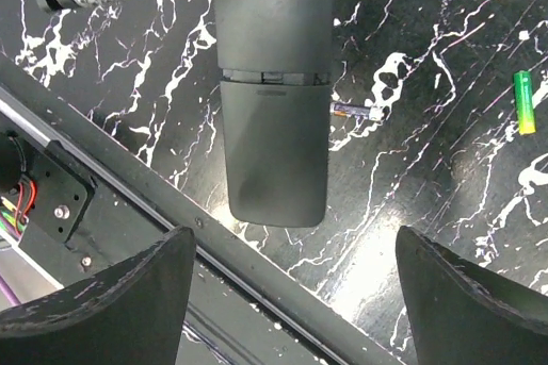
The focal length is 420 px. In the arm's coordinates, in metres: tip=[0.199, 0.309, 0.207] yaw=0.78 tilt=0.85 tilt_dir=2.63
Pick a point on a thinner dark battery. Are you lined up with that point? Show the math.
Thinner dark battery: pixel (349, 111)
Where the gripper would land if lowered straight down: (305, 233)
Offset right in the picture ≈ -0.016 m, after correcting for the viewing angle (in raw pixels, the point is right of the landing spot)
Offset up in the picture ≈ 0.065 m
Picture right, in the arm's axes = (cos(yaw), sin(yaw)) = (cos(0.78), sin(0.78)) = (0.711, 0.703)
Picture up, in the arm's axes = (-sin(yaw), cos(yaw)) = (-0.703, 0.711)
Move = offset right × picture right + offset up × picture up = -0.016 × (0.711, 0.703) + 0.065 × (-0.703, 0.711) = (-0.057, 0.035) m
Goal = tip + move = (0.199, 0.309) + (-0.057, 0.035) = (0.142, 0.344) m
Distance to move = √((-0.057)² + 0.035²) = 0.067 m
Lined up (within 0.02 m)? 0.067 ≥ 0.02, so no
